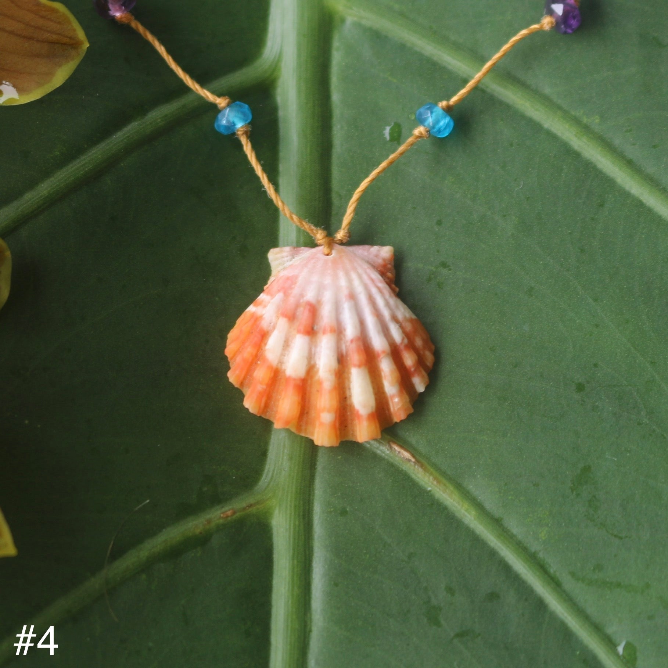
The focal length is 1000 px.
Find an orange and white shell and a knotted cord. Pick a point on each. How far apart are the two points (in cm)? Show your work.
Orange and white shell: pixel (329, 345), depth: about 13.2 cm
Knotted cord: pixel (359, 192), depth: about 13.4 cm
Difference across the image: about 2.1 cm
Depth difference = 13.4 - 13.2 = 0.2 cm
Straight-line distance = sqrt(difference across the image^2 + depth difference^2) = sqrt(2.1^2 + 0.2^2) = 2.1 cm
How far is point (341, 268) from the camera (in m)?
0.13
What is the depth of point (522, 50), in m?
0.14
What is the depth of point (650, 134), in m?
0.14
